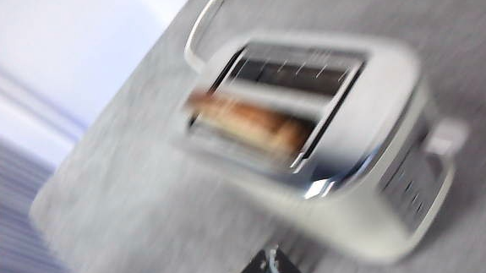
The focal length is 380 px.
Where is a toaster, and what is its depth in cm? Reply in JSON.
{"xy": [363, 187], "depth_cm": 27.5}
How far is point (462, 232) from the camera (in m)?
0.38
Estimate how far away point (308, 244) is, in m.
0.46
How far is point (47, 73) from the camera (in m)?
1.27
